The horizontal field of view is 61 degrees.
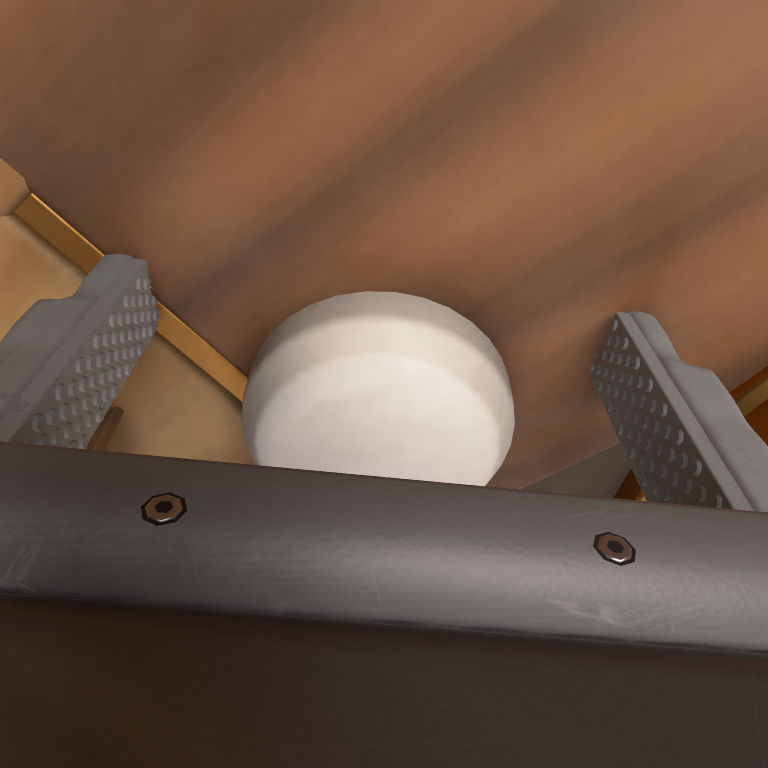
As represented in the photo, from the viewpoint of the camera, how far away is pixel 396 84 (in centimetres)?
12.4

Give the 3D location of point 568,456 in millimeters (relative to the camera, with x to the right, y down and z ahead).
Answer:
(53, 21, 186)

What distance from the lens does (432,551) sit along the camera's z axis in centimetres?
7.0

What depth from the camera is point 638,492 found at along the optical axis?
0.192 meters

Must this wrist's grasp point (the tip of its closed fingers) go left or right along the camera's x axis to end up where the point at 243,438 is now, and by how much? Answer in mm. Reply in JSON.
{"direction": "left", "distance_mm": 39}

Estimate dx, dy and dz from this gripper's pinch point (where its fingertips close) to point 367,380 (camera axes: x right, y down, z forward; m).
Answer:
(-0.003, 0.018, -0.020)

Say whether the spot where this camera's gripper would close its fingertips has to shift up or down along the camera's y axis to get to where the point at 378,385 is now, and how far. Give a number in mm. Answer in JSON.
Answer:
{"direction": "down", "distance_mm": 19}

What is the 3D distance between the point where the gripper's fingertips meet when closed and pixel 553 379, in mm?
48

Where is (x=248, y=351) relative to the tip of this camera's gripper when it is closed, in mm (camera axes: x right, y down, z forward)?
(-34, 10, 1)

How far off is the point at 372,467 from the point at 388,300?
41 millimetres

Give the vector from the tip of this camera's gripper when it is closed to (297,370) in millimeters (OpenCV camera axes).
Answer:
(-19, 16, -18)

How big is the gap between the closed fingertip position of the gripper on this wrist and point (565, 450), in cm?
6.8

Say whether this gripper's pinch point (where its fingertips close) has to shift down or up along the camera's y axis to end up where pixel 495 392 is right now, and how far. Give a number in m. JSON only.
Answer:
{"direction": "down", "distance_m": 0.021}

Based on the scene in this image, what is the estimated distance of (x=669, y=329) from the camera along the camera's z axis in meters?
0.157

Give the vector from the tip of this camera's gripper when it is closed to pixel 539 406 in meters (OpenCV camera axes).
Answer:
(0.042, 0.025, 0.011)

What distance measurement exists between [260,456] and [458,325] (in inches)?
2.29

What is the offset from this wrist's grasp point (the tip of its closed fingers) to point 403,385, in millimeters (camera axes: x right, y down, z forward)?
(5, 19, -20)

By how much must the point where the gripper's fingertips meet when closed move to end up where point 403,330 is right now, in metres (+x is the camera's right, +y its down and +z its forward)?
(0.005, 0.007, -0.020)

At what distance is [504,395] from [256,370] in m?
0.060

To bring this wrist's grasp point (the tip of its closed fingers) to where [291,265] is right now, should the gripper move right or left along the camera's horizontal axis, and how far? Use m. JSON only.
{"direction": "left", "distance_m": 0.021}
